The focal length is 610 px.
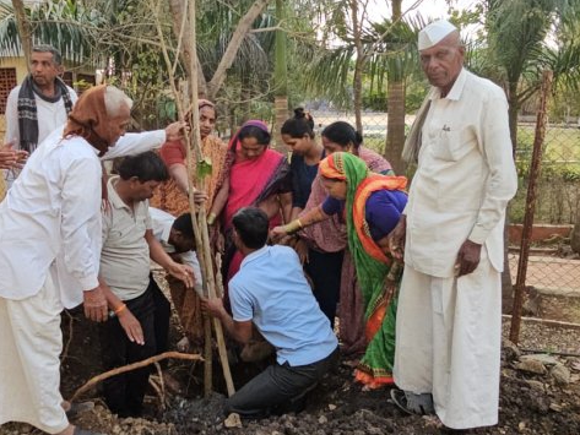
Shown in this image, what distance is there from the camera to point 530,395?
301 centimetres

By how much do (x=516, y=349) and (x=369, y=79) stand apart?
15.6ft

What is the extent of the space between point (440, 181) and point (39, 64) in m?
2.31

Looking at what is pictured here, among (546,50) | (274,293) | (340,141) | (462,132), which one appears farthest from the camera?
(546,50)

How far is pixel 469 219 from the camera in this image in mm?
2586

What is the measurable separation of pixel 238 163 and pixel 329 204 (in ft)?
2.41

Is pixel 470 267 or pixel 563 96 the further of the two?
pixel 563 96

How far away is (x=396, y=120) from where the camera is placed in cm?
774

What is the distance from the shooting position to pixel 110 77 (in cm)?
595

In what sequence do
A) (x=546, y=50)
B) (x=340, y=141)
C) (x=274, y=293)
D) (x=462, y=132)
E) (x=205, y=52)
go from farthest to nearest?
(x=205, y=52) → (x=546, y=50) → (x=340, y=141) → (x=274, y=293) → (x=462, y=132)

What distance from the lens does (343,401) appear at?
3111 millimetres

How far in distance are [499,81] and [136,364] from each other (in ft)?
14.5

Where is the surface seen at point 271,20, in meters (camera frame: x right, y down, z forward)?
(-0.33, -3.37, 10.45)

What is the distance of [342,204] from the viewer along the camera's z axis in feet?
11.1

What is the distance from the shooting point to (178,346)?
12.7ft

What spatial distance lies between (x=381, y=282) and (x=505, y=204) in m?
0.89

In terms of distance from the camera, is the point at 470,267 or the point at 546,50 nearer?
the point at 470,267

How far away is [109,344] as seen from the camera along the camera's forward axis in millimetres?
3101

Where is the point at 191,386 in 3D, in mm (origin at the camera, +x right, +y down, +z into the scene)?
(-617, 1063, 3743)

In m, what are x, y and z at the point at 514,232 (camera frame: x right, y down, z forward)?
(3.10, 0.21, 8.74)

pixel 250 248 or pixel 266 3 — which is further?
pixel 266 3

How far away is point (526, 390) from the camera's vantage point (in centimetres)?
304

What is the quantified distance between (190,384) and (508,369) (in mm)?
1847
